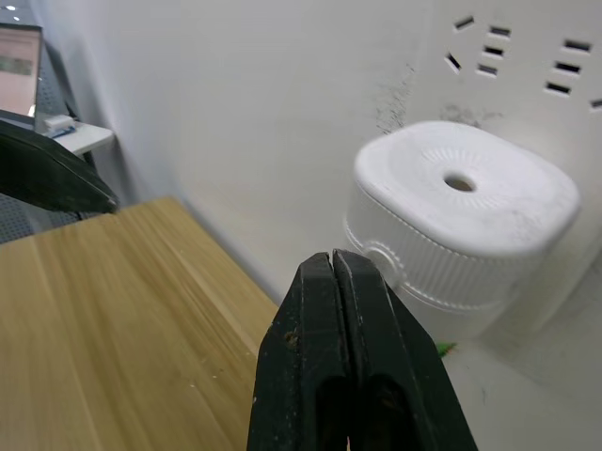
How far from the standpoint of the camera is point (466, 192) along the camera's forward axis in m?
0.12

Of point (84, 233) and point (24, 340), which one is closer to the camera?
point (24, 340)

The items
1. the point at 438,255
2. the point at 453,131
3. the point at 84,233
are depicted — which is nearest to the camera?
the point at 438,255

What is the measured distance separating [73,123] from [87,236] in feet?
2.00

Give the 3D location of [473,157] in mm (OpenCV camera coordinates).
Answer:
(59, -24, 125)

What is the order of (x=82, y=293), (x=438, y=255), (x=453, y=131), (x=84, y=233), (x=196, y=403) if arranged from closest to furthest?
1. (x=438, y=255)
2. (x=453, y=131)
3. (x=196, y=403)
4. (x=82, y=293)
5. (x=84, y=233)

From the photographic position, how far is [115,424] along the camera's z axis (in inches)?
10.69

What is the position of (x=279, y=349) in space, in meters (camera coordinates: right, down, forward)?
(-0.003, 0.021, 0.063)

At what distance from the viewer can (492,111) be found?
5.52 inches

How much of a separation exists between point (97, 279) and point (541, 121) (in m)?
0.44

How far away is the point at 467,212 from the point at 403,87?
118 millimetres

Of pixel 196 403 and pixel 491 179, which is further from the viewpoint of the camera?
pixel 196 403

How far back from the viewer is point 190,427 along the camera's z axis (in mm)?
271

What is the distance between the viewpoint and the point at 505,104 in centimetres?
13.6

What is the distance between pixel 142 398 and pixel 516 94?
1.040 ft

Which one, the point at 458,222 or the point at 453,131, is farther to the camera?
the point at 453,131

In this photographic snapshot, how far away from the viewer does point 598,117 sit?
0.12m

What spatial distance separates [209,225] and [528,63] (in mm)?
476

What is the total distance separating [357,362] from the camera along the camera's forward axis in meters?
0.06

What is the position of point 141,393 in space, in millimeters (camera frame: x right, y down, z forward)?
(-127, 133, 293)

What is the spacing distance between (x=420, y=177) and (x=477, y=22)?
0.07 m

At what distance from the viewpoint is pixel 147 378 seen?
0.30 meters

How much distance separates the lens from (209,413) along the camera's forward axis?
28.1cm
